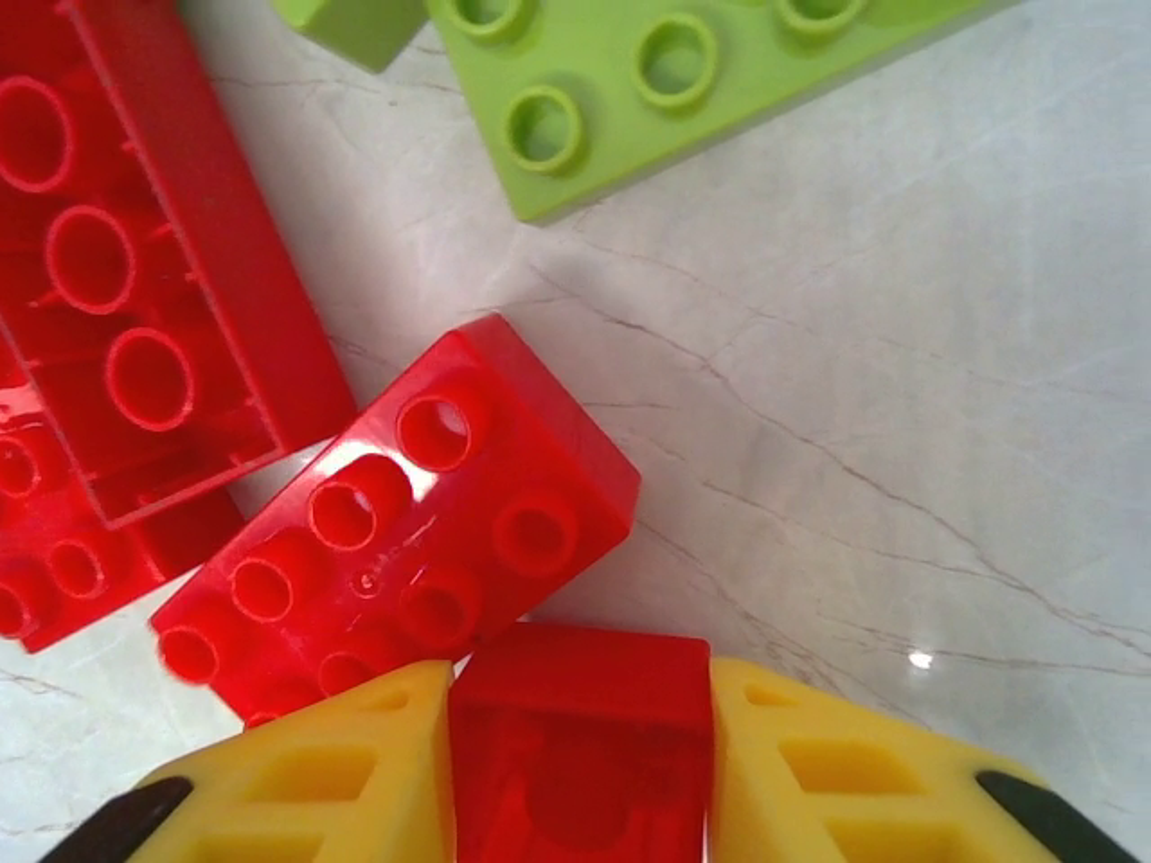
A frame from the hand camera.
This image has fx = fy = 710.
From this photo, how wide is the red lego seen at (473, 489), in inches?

1.3 inches

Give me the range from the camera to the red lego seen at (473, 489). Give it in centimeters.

8.7 centimeters

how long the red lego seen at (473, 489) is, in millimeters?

67 millimeters

